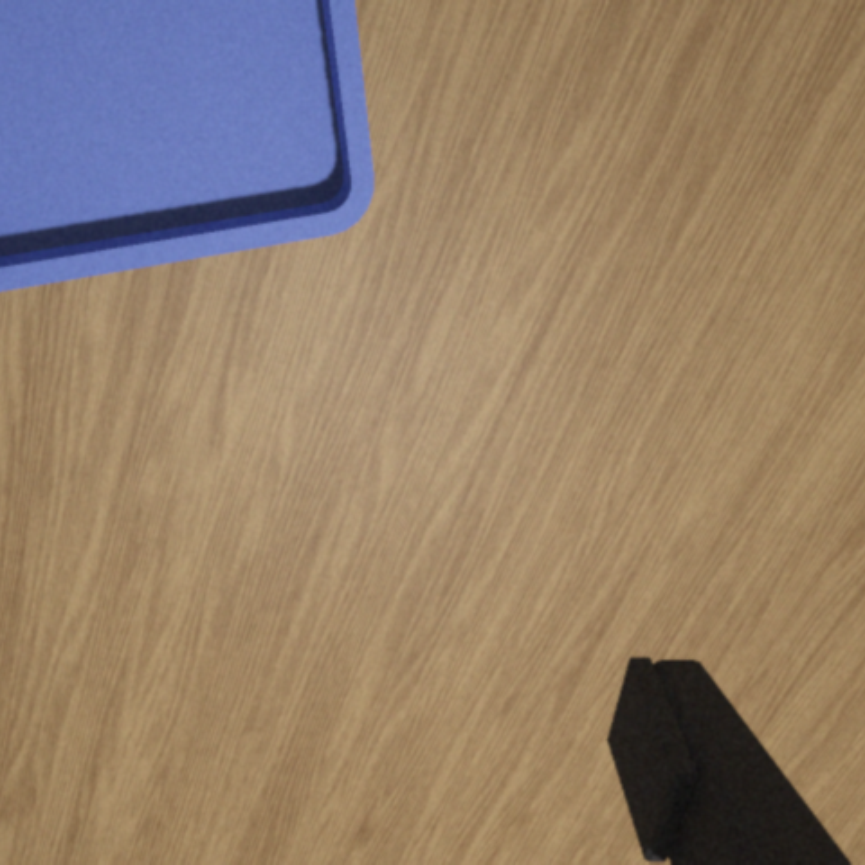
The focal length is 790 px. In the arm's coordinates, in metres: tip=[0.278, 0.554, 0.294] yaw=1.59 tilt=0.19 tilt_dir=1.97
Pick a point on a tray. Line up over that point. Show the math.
Tray: at (94, 130)
Spot straight below the gripper: (218, 241)
Offset right in the picture ≈ -0.035 m
Offset up in the picture ≈ 0.036 m
Picture right, in the arm's axes = (cos(yaw), sin(yaw)) = (cos(1.59), sin(1.59)) = (-0.019, 1.000)
Picture up, in the arm's axes = (-sin(yaw), cos(yaw)) = (-1.000, -0.019)
Move = offset right * picture right + offset up * picture up = -0.035 * (-0.019, 1.000) + 0.036 * (-1.000, -0.019) = (-0.035, -0.036) m
Target = tip + move = (0.278, 0.554) + (-0.035, -0.036) = (0.243, 0.518) m
Length of the move = sqrt((-0.035)^2 + (-0.036)^2) = 0.050 m
Lined up before the move (within 0.02 m)? 0.050 >= 0.02, so no
